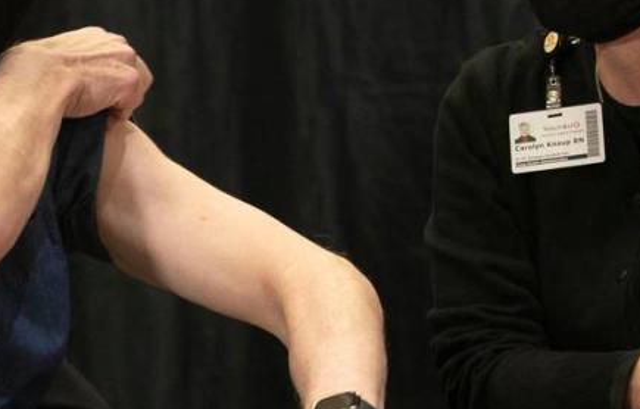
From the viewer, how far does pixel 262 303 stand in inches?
86.2

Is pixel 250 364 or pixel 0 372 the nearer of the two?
pixel 0 372

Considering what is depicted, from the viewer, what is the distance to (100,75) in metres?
2.17

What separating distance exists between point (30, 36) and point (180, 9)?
277mm

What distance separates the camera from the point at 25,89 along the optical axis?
81.5 inches

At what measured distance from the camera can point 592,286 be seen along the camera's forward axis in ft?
8.13

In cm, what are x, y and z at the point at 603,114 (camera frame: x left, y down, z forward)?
(-40, -13, 253)

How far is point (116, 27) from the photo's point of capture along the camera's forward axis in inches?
125

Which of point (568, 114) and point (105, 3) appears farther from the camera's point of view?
point (105, 3)

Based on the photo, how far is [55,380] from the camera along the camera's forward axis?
2.33m

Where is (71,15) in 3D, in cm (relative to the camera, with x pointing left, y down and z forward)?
(45, -34, 318)

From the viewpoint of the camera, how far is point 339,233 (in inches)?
127

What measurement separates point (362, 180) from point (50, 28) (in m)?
0.62

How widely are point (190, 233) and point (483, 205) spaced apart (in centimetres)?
49

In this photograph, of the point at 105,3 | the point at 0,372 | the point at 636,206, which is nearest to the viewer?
the point at 0,372

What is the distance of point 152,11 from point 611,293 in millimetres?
1105

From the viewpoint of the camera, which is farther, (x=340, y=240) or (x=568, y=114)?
(x=340, y=240)

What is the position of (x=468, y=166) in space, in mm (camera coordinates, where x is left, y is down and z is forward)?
(-212, -54, 2565)

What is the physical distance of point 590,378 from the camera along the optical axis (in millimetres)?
2339

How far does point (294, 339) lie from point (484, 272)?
0.52 metres

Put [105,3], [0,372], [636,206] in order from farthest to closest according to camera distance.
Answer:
[105,3]
[636,206]
[0,372]

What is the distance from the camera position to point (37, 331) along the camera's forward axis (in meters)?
2.13

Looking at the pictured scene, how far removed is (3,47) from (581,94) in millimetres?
859
